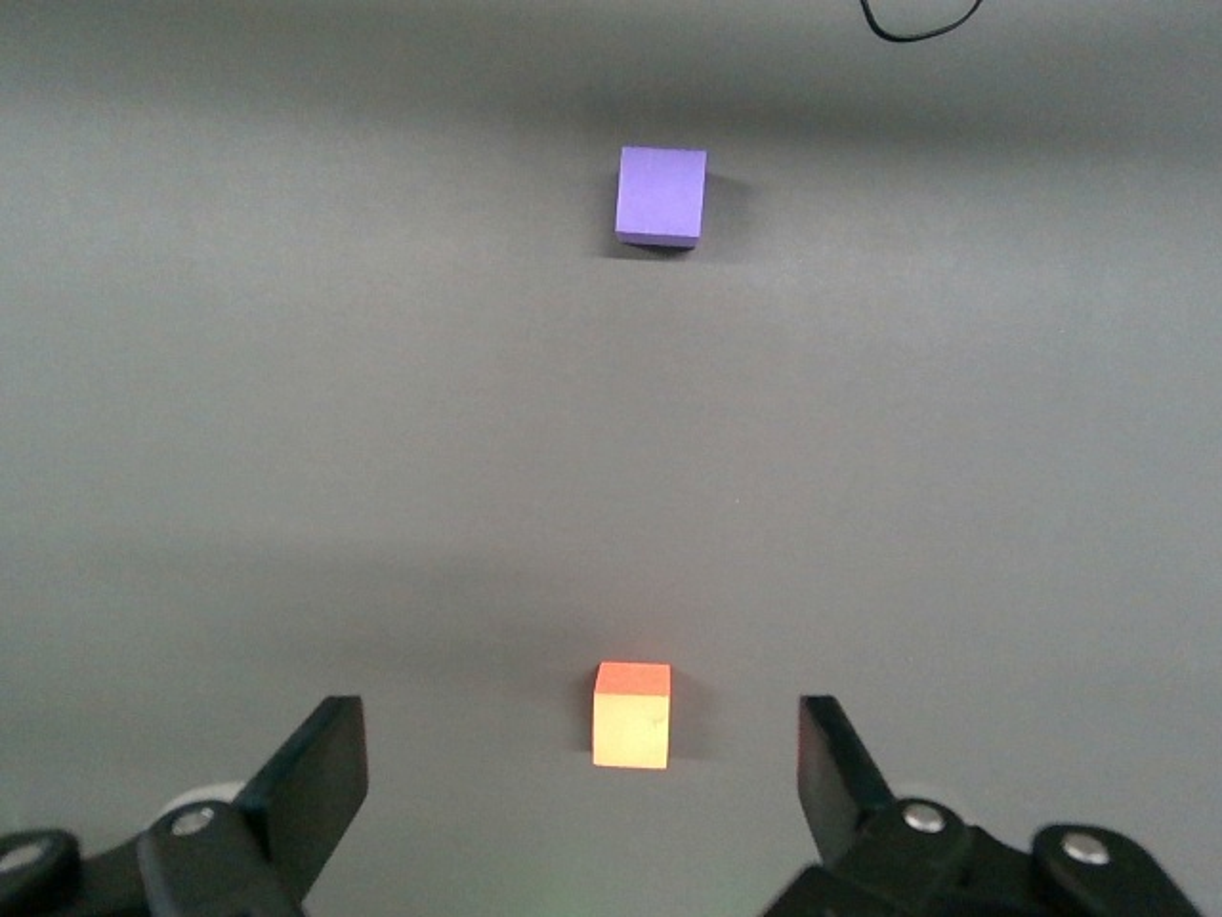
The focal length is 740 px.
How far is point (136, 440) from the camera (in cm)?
64.0
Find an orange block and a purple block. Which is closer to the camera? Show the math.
Orange block: at (631, 688), depth ≈ 59.3 cm
Purple block: at (659, 209), depth ≈ 52.9 cm
Comparison: 52.9 < 59.3
Closer: purple block
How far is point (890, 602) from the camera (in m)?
0.615
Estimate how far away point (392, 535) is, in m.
0.636
